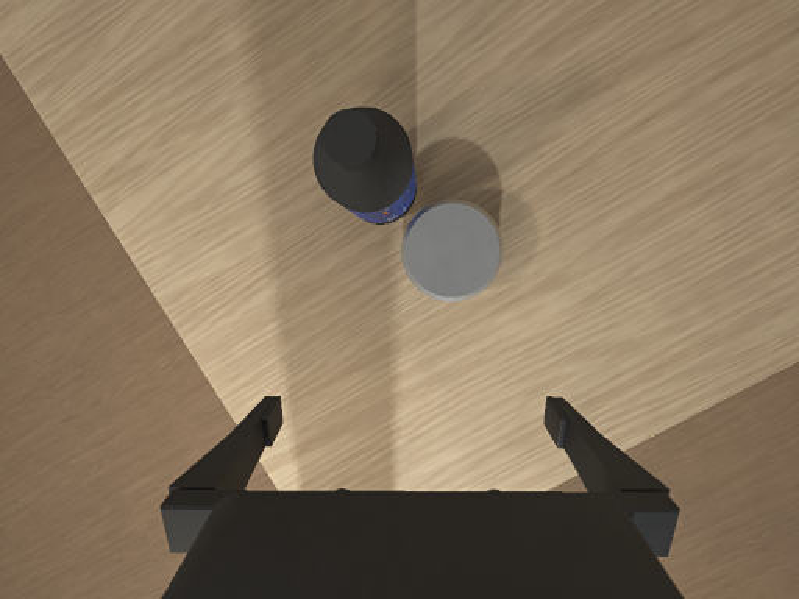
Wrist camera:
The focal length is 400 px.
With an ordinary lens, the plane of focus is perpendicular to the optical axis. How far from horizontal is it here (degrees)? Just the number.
7
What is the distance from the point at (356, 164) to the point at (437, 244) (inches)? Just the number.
5.0
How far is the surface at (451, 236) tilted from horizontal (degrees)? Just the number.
0
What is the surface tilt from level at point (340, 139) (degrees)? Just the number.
0
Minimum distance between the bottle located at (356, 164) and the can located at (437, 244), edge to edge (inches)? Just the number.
0.4
